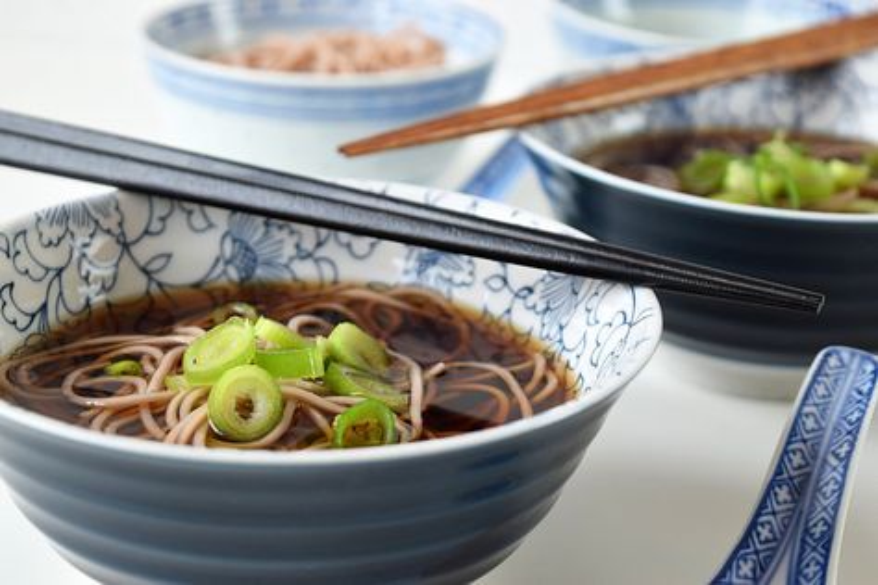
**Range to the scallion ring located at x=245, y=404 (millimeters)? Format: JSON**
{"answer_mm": 463}

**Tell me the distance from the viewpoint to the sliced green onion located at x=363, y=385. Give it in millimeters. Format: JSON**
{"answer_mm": 484}

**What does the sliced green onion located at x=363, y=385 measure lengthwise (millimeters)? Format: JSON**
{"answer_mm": 19}

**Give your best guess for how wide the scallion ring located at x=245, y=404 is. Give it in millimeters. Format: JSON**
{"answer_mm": 16}

